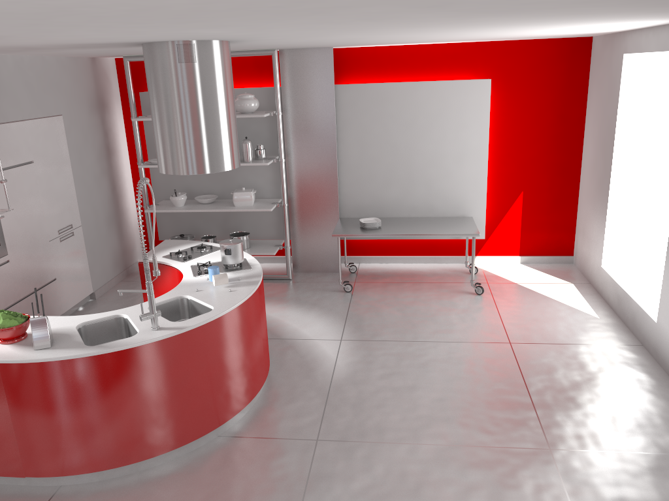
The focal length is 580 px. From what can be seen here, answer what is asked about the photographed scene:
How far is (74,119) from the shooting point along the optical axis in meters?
6.11

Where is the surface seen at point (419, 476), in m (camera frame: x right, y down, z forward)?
(0.51, 1.36, 3.49)

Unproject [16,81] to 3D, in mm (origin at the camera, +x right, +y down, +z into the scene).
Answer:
(-2861, -1517, 5204)

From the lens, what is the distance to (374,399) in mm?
4326

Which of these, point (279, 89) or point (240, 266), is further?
point (279, 89)

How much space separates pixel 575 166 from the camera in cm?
671

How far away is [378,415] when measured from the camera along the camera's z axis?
413cm

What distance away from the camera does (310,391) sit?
448 centimetres

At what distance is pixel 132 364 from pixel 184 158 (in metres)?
1.63

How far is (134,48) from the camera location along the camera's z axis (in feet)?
16.1

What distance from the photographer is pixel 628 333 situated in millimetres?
5210

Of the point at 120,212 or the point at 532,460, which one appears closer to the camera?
the point at 532,460

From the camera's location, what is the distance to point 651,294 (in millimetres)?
5268

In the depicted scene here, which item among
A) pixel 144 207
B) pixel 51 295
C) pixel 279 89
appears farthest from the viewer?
pixel 144 207

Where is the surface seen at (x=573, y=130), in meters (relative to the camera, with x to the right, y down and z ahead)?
(2.73, -1.37, 6.60)

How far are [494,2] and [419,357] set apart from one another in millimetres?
3183

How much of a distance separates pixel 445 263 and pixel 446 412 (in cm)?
331

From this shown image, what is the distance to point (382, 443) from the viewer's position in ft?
12.5

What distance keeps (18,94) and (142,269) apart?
201cm

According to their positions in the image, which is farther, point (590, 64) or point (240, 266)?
point (590, 64)

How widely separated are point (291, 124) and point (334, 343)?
269 centimetres

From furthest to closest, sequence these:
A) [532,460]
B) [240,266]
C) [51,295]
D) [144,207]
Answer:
[144,207], [51,295], [240,266], [532,460]

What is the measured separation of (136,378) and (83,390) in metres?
0.29
